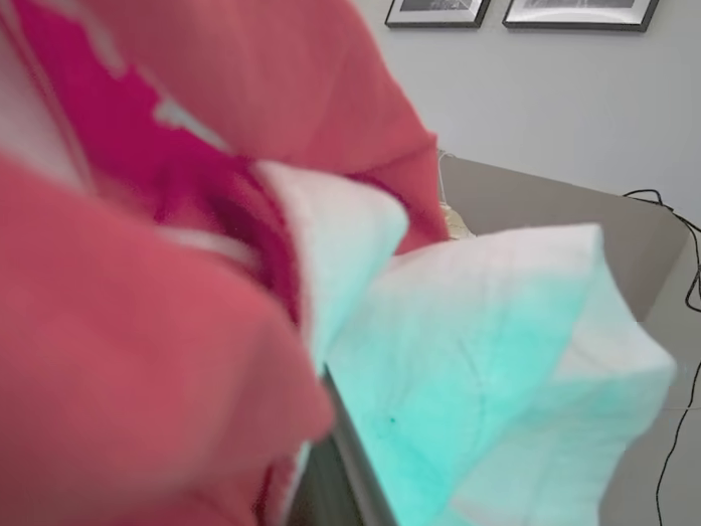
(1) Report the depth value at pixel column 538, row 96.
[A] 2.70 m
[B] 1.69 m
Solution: B
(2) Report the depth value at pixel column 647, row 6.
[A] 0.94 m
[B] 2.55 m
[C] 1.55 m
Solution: C
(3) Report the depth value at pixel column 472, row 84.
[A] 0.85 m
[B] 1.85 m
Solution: B
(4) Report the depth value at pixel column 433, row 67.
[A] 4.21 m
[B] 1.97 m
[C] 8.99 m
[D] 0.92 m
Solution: B
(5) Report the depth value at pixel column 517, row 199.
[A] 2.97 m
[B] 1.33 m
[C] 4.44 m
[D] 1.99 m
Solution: B
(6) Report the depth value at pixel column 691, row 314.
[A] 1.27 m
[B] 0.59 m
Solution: A
